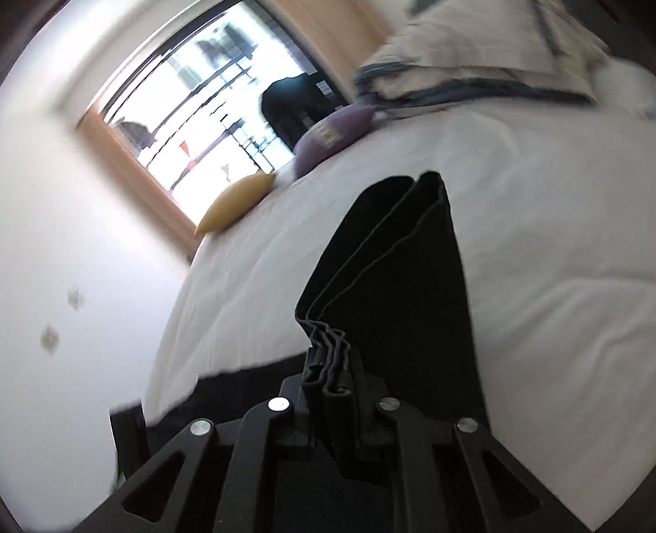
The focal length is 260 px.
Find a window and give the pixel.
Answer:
[203, 100]

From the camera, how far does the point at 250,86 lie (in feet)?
7.177

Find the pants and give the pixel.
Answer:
(397, 265)

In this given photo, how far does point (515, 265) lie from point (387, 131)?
0.794 meters

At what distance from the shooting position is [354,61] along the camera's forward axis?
6.620 ft

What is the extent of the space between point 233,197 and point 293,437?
114.3 cm

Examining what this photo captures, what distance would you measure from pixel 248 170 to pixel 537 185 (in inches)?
108.56

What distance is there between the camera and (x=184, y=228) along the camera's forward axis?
2.253 m

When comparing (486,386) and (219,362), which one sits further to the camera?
(219,362)

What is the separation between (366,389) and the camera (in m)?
0.086

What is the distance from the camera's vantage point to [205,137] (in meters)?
2.331

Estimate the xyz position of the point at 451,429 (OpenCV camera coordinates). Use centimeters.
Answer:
(3.9, 5.1, 6.4)

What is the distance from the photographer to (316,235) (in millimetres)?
565

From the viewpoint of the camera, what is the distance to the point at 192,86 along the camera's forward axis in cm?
199.0

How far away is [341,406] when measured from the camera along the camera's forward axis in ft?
0.233

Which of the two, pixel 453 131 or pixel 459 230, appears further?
pixel 453 131

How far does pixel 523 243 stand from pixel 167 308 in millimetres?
2093

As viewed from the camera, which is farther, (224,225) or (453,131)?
(224,225)

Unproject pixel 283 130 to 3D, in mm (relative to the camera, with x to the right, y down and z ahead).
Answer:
(-390, -1207, 2064)
